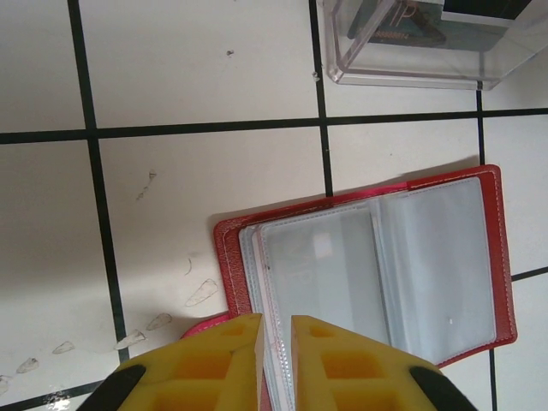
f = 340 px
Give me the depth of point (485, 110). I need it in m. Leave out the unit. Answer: 0.193
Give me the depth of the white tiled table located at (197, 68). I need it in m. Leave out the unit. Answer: 0.142
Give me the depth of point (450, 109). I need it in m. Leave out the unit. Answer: 0.185
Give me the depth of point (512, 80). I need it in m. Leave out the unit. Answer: 0.198
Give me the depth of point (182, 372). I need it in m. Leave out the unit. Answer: 0.067
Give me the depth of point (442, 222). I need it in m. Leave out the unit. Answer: 0.176
